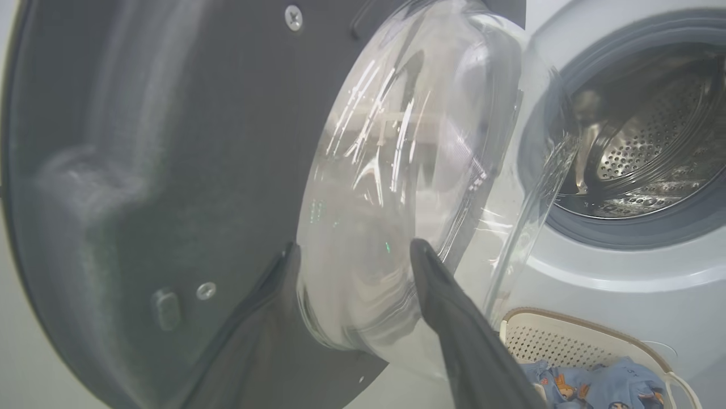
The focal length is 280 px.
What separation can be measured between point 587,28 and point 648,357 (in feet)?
1.798

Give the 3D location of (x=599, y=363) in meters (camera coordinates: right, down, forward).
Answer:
(0.446, 0.314, 0.504)

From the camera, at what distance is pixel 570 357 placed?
52.6 cm

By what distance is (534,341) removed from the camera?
539 millimetres

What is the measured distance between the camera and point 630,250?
1.409ft

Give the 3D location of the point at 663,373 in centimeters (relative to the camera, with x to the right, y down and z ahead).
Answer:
(50.2, 29.5, 43.1)

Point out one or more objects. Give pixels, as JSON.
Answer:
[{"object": "washing machine door", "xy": [397, 170]}]

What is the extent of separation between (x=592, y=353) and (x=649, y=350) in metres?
0.087

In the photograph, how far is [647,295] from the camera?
0.440m

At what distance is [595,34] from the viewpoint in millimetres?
315

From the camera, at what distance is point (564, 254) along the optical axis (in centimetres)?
47.4

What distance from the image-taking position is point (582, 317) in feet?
1.648

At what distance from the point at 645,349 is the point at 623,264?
0.170m

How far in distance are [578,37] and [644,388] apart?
503mm

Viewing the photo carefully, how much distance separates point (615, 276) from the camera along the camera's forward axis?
1.501ft
